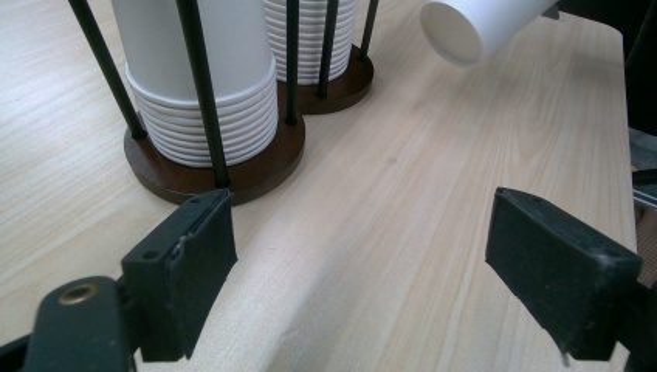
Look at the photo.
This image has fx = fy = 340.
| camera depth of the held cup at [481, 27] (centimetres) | 20.6 |
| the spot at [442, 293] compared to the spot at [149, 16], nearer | spot at [149, 16] |
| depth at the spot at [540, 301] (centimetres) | 7.6 |
